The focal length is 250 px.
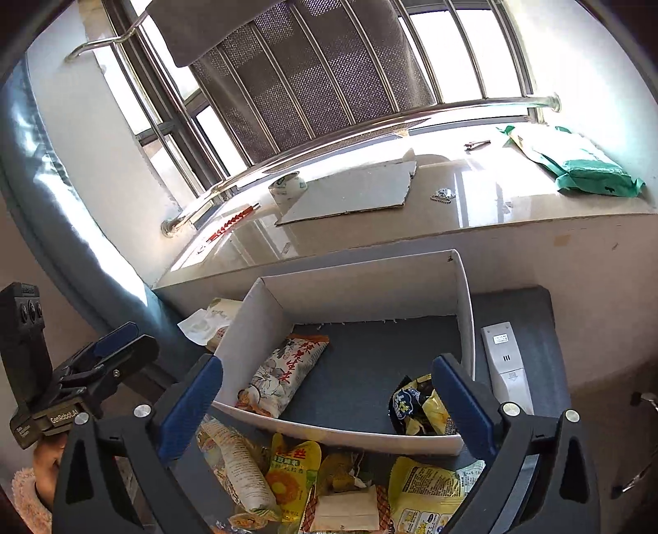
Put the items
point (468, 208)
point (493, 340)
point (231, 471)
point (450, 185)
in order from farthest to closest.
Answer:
point (450, 185) > point (468, 208) > point (493, 340) > point (231, 471)

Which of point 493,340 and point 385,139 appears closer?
point 493,340

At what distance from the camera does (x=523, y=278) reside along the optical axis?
29.2cm

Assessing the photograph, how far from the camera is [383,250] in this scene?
0.332m

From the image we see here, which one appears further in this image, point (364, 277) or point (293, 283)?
point (293, 283)

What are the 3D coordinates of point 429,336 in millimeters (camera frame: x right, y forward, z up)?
(148, 327, -73)

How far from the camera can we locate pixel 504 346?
0.817 ft

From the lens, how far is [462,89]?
17.06 inches

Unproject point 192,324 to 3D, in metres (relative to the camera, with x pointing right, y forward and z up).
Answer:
(-0.248, 0.427, -0.077)

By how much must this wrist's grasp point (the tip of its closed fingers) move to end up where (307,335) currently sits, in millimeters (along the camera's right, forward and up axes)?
(-30, 293, -51)

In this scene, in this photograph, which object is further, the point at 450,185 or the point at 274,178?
the point at 274,178

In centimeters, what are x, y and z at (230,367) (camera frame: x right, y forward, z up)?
(-12.7, 31.3, -11.3)

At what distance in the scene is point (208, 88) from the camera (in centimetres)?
57.7

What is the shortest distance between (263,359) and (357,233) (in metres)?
0.241

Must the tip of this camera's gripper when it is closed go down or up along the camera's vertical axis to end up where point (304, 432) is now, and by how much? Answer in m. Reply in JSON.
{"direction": "down", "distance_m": 0.109}

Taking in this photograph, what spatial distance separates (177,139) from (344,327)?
977mm

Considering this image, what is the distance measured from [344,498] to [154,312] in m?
0.613

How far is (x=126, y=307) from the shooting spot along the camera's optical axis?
49.1cm

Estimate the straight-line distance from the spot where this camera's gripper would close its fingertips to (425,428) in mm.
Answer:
170

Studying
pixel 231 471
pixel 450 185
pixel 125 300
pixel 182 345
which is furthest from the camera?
pixel 182 345

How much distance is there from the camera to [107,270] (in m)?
0.443

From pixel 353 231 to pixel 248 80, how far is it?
2.018 ft

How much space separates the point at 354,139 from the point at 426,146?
8.20 inches

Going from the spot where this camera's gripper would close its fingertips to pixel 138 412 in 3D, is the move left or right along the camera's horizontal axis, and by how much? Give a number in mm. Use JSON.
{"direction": "left", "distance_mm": 63}

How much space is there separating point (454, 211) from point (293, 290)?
0.868ft

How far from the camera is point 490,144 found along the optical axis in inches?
17.07

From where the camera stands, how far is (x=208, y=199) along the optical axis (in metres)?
0.837
